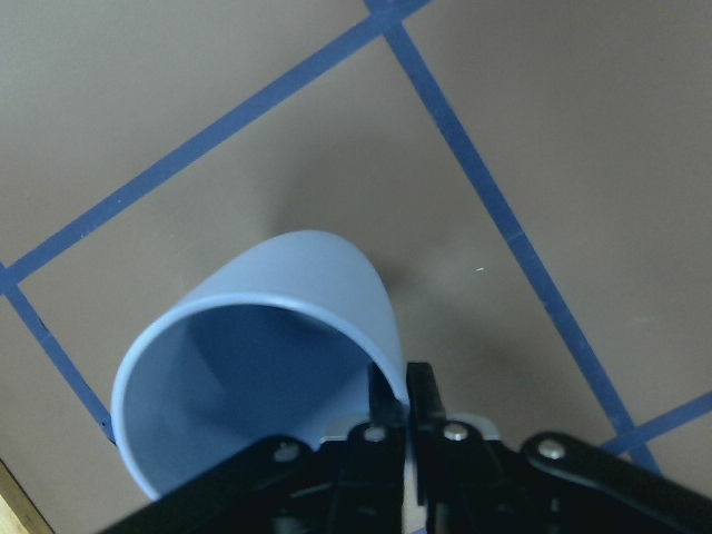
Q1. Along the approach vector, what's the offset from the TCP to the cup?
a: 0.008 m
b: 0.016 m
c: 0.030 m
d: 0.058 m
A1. d

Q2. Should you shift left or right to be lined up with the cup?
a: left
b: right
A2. a

